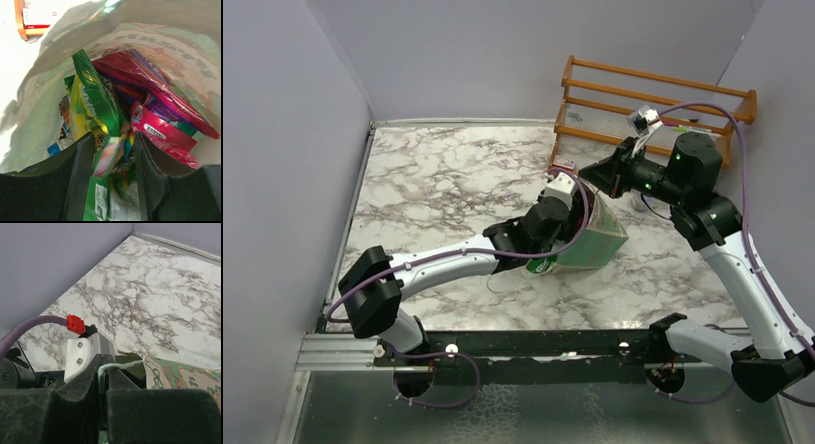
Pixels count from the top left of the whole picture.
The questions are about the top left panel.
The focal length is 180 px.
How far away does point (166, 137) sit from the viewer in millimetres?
158

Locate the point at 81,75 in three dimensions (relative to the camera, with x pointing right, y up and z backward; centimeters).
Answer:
(-2.2, 2.8, -14.5)

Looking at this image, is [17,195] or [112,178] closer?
[17,195]

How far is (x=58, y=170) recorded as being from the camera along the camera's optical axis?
7.3cm

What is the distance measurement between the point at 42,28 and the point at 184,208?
0.399m

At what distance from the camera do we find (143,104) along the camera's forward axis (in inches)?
6.50

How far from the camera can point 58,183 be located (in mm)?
64

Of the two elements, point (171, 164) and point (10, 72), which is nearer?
point (171, 164)

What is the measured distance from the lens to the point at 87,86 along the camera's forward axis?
0.145 m

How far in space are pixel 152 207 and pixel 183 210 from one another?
0.030m

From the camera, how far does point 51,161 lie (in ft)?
0.283

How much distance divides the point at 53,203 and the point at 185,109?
0.427 ft

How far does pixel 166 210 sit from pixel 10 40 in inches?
16.64

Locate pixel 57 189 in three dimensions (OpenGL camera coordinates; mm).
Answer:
(-18, -27, -63)

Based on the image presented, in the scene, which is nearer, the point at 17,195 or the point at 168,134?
the point at 17,195

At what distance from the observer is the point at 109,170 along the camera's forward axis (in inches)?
6.02

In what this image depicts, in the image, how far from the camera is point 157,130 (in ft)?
0.519
